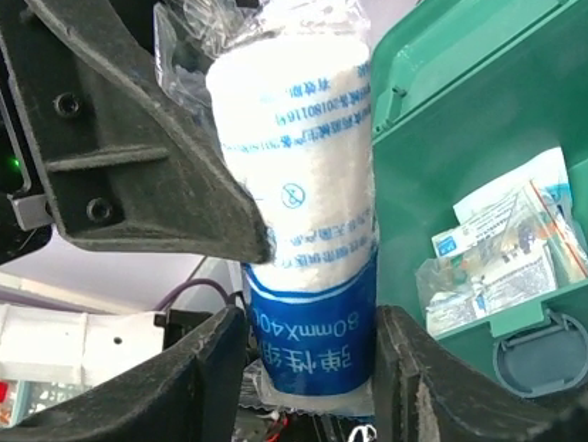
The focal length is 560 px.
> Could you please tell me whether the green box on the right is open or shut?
The green box is open.
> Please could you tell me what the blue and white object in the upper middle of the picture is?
A wrapped roll of elastic bandage.
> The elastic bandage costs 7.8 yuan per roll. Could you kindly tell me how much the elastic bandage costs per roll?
7.8 yuan
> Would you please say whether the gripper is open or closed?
The gripper is closed around an object.
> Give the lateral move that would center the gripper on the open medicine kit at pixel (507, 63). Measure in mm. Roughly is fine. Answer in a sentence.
Compared with the fingertips, the open medicine kit at pixel (507, 63) sits off to the side by 111 mm right.
